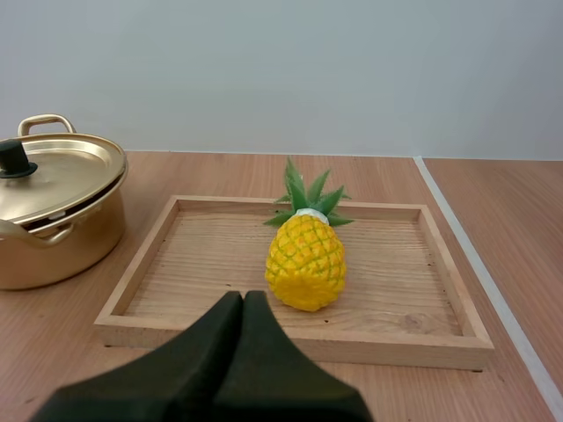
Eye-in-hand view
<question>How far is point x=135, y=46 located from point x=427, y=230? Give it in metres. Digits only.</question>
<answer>0.392</answer>
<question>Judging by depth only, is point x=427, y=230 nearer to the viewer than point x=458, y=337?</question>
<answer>No.</answer>
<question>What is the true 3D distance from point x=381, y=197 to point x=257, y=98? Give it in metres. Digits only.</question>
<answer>0.201</answer>
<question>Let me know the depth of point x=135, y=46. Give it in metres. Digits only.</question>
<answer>0.407</answer>
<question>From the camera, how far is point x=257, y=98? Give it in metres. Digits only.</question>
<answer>0.438</answer>
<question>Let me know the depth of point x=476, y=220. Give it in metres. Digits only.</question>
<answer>0.357</answer>
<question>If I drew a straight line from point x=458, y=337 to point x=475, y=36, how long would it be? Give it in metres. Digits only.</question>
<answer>0.339</answer>
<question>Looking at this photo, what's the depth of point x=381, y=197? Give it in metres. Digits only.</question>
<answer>0.393</answer>
